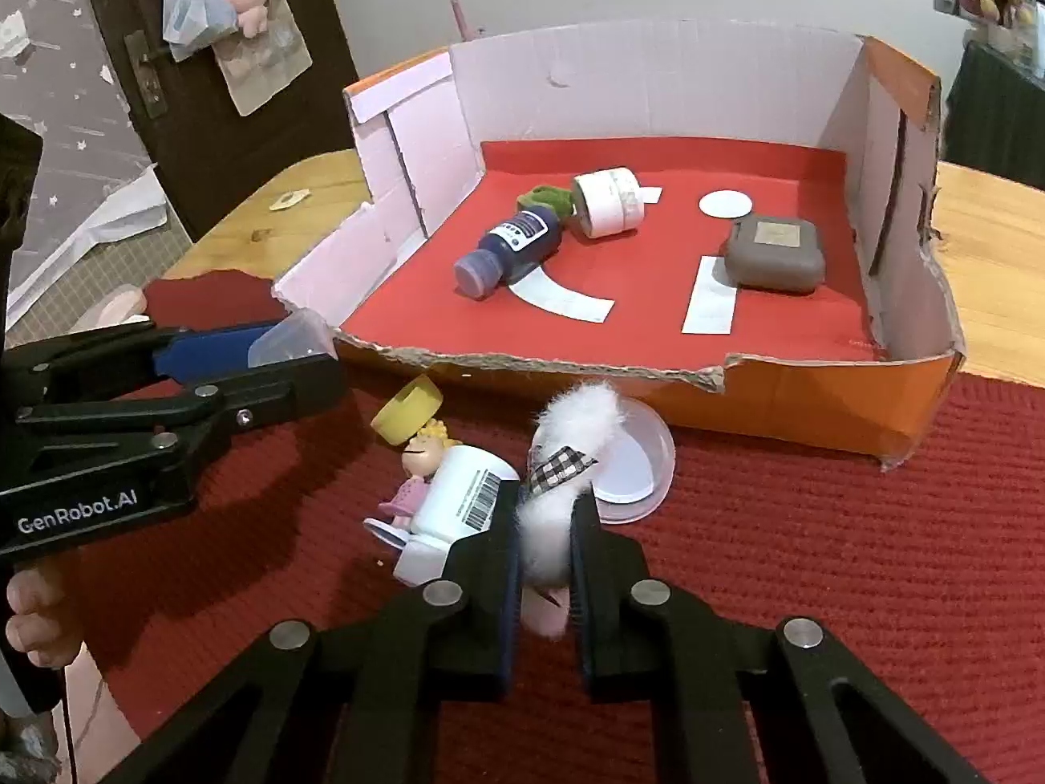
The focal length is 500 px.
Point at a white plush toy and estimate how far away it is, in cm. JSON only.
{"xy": [582, 420], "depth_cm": 12.1}
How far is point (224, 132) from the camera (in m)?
1.07
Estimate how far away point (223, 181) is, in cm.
111.5
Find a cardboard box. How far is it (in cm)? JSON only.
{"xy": [827, 112], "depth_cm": 23.0}
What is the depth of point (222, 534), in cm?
18.1
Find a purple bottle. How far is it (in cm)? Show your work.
Position in the image: (515, 246)
Opposite edges: (492, 229), (522, 274)
Size in pixels = sqrt((522 - 492)^2 + (274 - 229)^2) = 54 px
Actual size ≈ 2.7 cm
Distance = focal length * actual size / size in pixels = 500 * 2.7 / 54 = 25.0 cm
